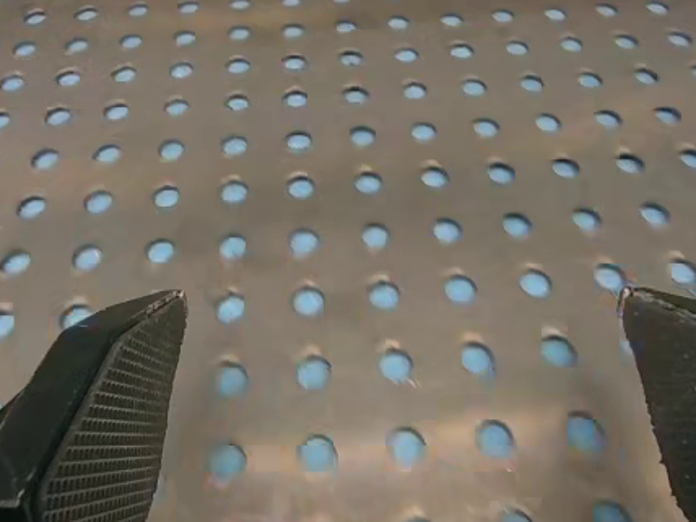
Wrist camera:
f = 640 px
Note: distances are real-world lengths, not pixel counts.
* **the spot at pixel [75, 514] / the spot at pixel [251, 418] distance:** 8.4 centimeters.
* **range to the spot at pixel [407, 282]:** 16.8 centimeters.
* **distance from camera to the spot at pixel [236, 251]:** 17.3 centimeters.
